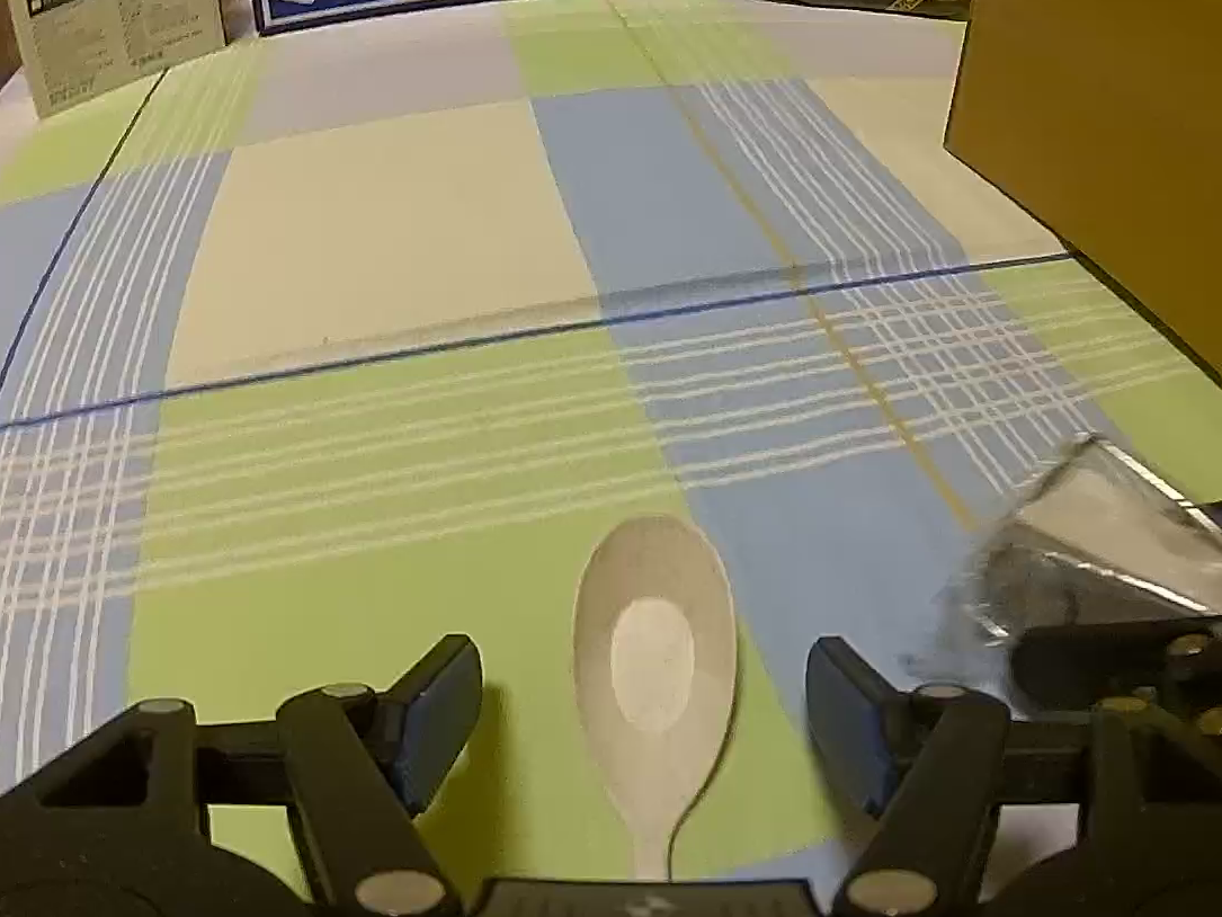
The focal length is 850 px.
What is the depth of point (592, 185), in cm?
32.1
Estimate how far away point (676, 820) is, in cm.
15.4
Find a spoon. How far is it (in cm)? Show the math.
Location: (653, 598)
Opposite edges: (577, 697), (733, 697)
Span in the image = 733 - 577 = 156 px
Real span: about 3.2 cm
Distance = focal length * real span / span in the image = 850 * 3.2 / 156 = 17.4 cm
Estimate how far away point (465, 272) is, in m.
0.28
